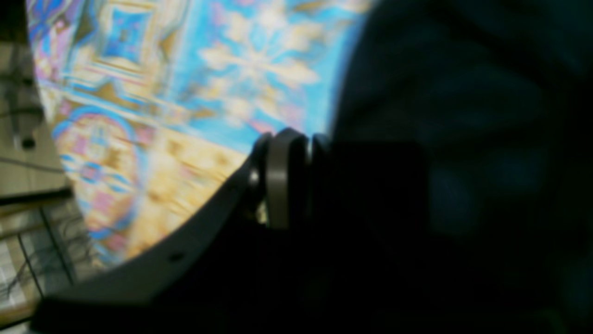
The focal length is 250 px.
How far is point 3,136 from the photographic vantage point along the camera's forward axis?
3.880 ft

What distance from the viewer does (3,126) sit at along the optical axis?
1176 millimetres

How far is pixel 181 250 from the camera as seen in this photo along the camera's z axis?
0.191 feet

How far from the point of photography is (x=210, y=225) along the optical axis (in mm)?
68
